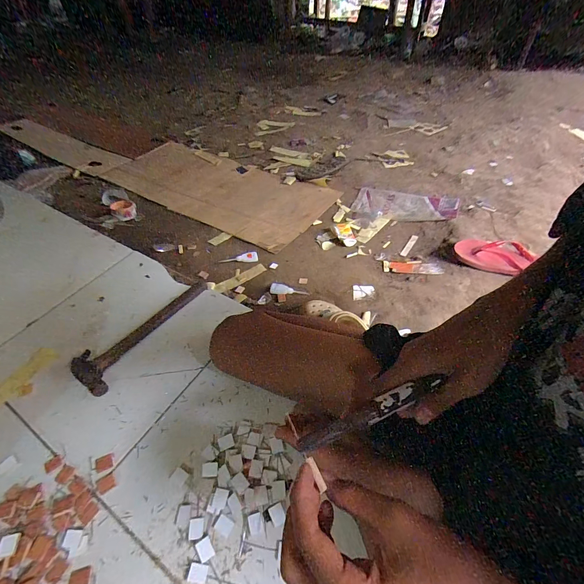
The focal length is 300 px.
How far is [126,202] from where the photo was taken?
3.844ft

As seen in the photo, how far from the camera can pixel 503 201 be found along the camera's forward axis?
1.07m

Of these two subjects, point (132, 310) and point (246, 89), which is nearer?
point (132, 310)

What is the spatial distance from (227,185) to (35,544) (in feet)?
4.03

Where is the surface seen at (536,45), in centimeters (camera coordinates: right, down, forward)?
(147.9, -148.9, 184.1)

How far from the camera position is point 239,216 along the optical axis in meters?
1.13

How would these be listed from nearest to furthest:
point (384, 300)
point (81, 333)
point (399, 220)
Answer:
point (81, 333) < point (384, 300) < point (399, 220)

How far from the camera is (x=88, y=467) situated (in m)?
0.47

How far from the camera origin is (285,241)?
102.8cm

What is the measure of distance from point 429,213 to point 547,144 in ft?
2.33

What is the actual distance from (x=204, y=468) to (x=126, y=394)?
0.21m

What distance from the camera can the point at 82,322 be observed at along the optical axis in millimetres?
658

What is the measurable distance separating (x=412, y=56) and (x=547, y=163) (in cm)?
159.7

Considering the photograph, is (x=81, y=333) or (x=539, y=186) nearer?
(x=81, y=333)

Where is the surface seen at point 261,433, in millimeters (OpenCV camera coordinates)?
(-50, 229, 492)

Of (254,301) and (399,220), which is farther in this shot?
(399,220)

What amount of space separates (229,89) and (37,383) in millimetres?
1863

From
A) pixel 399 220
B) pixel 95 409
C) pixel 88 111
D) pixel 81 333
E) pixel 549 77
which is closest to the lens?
pixel 95 409

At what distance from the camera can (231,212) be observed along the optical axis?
1171mm

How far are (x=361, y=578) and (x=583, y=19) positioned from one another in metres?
2.93

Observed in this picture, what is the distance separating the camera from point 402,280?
2.874ft

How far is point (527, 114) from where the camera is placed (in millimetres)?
1498

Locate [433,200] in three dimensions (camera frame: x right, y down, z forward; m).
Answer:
(0.525, -0.340, 1.127)
